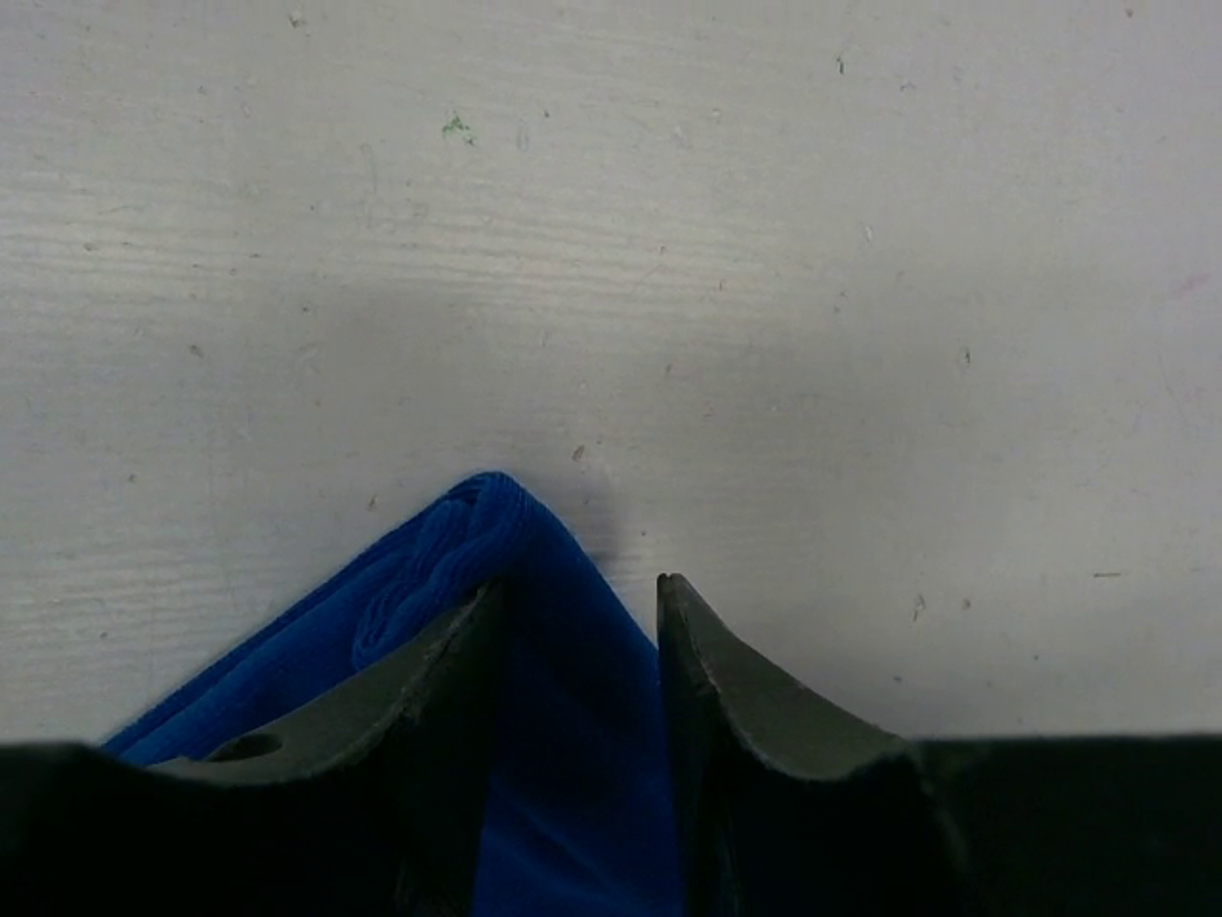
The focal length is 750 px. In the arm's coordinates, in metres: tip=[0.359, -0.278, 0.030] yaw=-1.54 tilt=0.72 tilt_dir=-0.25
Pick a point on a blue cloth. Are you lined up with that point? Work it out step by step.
Blue cloth: at (579, 831)
Spot straight below the gripper: (570, 570)
Error right in the image ≈ 0.002 m
Error up in the image ≈ -0.064 m
Image right, in the arm's axes = (cos(yaw), sin(yaw)) = (cos(-1.54), sin(-1.54)) = (0.031, -1.000)
Image up, in the arm's axes = (-sin(yaw), cos(yaw)) = (1.000, 0.031)
Move = error right × image right + error up × image up = 0.002 × (0.031, -1.000) + (-0.064) × (1.000, 0.031) = (-0.064, -0.004) m
Target = tip + move = (0.359, -0.278) + (-0.064, -0.004) = (0.295, -0.282) m
Length of the move = √((-0.064)² + (-0.004)²) = 0.064 m
Lined up (within 0.02 m)? 0.064 ≥ 0.02, so no
